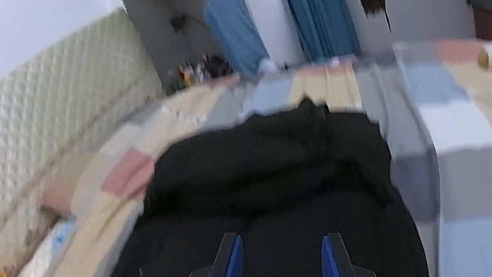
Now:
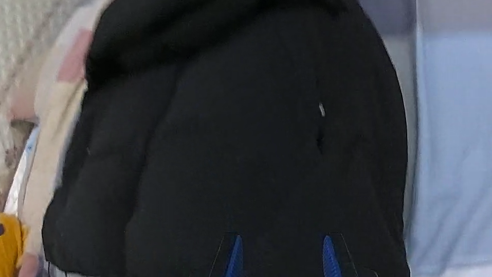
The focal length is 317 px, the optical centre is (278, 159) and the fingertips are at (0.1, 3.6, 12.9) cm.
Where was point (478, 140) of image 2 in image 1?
out of view
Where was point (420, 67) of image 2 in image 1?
[440, 248]
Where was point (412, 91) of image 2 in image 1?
[434, 267]
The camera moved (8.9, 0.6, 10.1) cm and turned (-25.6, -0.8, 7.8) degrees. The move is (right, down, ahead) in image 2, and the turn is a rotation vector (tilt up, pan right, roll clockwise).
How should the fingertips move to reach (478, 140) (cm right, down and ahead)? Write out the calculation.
Match in image 1: out of view, so can't triangulate
Depth by eye: about 23.8 cm
Right of the camera: about 17.6 cm
Down from the camera: about -1.6 cm
From the fingertips = (right, down, depth) - fingertips = (17.6, -1.6, 23.8) - (0.1, 3.6, 12.9) = (17.5, -5.2, 10.9) cm
Between the fingers? no
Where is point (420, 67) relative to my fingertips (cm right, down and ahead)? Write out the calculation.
Match in image 1: (440, 248)
Lens distortion: too large to triangulate
Depth by eye: about 27.5 cm
Right of the camera: about 13.8 cm
Down from the camera: about -8.9 cm
From the fingertips = (right, down, depth) - fingertips = (13.8, -8.9, 27.5) - (0.1, 3.6, 12.9) = (13.7, -12.5, 14.6) cm
Between the fingers? no
